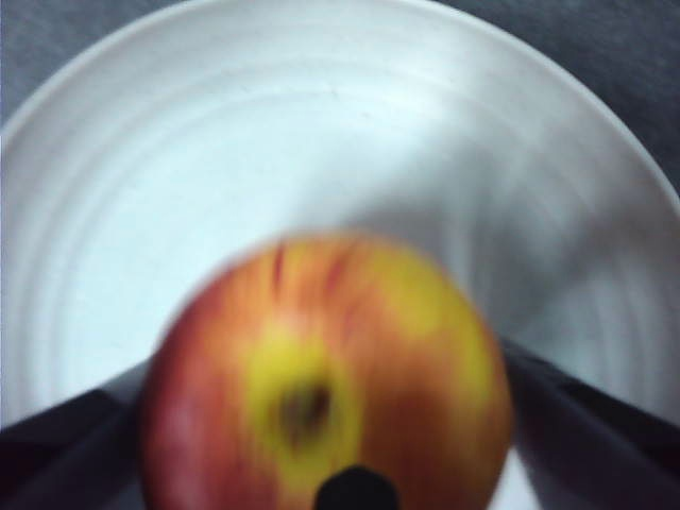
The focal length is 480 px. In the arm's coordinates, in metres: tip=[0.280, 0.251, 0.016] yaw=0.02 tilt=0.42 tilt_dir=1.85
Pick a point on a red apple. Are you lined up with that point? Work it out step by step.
Red apple: pixel (324, 383)
Going straight down, the gripper lands at: (348, 346)
Gap right in the picture ≈ 0.002 m
Gap up in the picture ≈ 0.003 m
Picture right, in the arm's axes = (cos(yaw), sin(yaw)) = (cos(0.02), sin(0.02)) = (1.000, 0.020)
Picture up, in the arm's axes = (-sin(yaw), cos(yaw)) = (-0.020, 1.000)
Move = gap right × picture right + gap up × picture up = 0.002 × (1.000, 0.020) + 0.003 × (-0.020, 1.000) = (0.002, 0.003) m
Target = tip + move = (0.280, 0.251) + (0.002, 0.003) = (0.282, 0.254) m
Distance to move = √(0.002² + 0.003²) = 0.004 m
Lined up (within 0.02 m)? 0.004 < 0.02, so yes
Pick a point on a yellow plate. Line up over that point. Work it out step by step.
Yellow plate: pixel (213, 159)
Going straight down, the gripper lands at: (348, 346)
Gap right in the picture ≈ -0.038 m
Gap up in the picture ≈ 0.052 m
Picture right, in the arm's axes = (cos(yaw), sin(yaw)) = (cos(0.02), sin(0.02)) = (1.000, 0.020)
Picture up, in the arm's axes = (-sin(yaw), cos(yaw)) = (-0.020, 1.000)
Move = gap right × picture right + gap up × picture up = -0.038 × (1.000, 0.020) + 0.052 × (-0.020, 1.000) = (-0.039, 0.051) m
Target = tip + move = (0.280, 0.251) + (-0.039, 0.051) = (0.241, 0.302) m
Distance to move = √((-0.039)² + 0.051²) = 0.064 m
Lined up already (within 0.02 m)? 0.064 ≥ 0.02, so no
